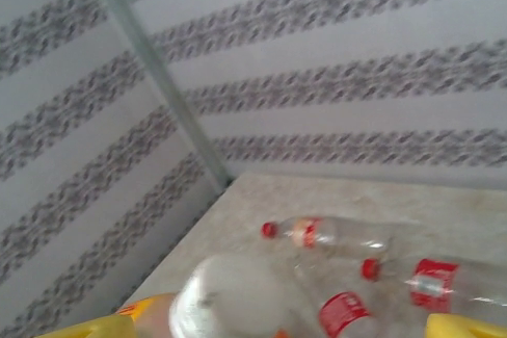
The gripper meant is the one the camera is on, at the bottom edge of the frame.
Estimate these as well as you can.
Query: For alignment with the white cap, would you move the gripper left or right?
Result: Left
Query: Give me the range from the camera to the white cap. In centimeters, please.
Result: 11.1 cm
